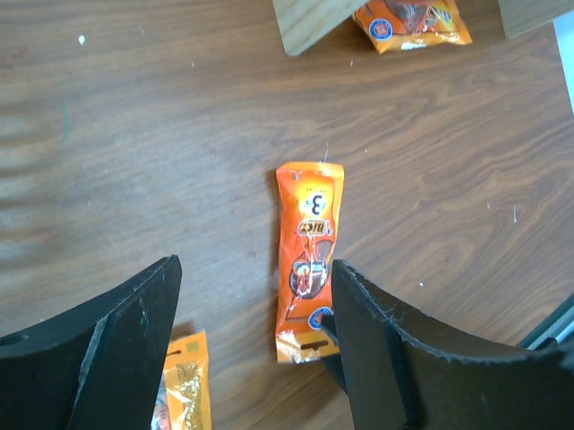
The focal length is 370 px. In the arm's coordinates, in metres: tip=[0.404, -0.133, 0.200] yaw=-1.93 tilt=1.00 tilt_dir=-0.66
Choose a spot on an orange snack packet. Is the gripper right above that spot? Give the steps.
Orange snack packet: at (183, 397)
Going straight down, the gripper lands at: (170, 250)
Gap right in the picture ≈ 0.011 m
Gap up in the picture ≈ -0.117 m
Picture right, in the arm's axes = (cos(yaw), sin(yaw)) = (cos(-1.93), sin(-1.93)) = (-0.352, -0.936)
Picture up, in the arm's axes = (-sin(yaw), cos(yaw)) = (0.936, -0.352)
Move = gap right × picture right + gap up × picture up = 0.011 × (-0.352, -0.936) + (-0.117) × (0.936, -0.352) = (-0.113, 0.031) m
Target = tip + move = (0.404, -0.133) + (-0.113, 0.031) = (0.291, -0.102) m
Distance to move = √((-0.113)² + 0.031²) = 0.117 m
Lined up (within 0.02 m)? 0.117 ≥ 0.02, so no
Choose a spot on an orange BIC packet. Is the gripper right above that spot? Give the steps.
Orange BIC packet: at (310, 186)
Going straight down, the gripper lands at: (170, 250)
Gap right in the picture ≈ 0.122 m
Gap up in the picture ≈ 0.059 m
Picture right, in the arm's axes = (cos(yaw), sin(yaw)) = (cos(-1.93), sin(-1.93)) = (-0.352, -0.936)
Picture up, in the arm's axes = (-sin(yaw), cos(yaw)) = (0.936, -0.352)
Move = gap right × picture right + gap up × picture up = 0.122 × (-0.352, -0.936) + 0.059 × (0.936, -0.352) = (0.012, -0.135) m
Target = tip + move = (0.404, -0.133) + (0.012, -0.135) = (0.416, -0.268) m
Distance to move = √(0.012² + (-0.135)²) = 0.136 m
Lined up (within 0.02 m)? 0.136 ≥ 0.02, so no
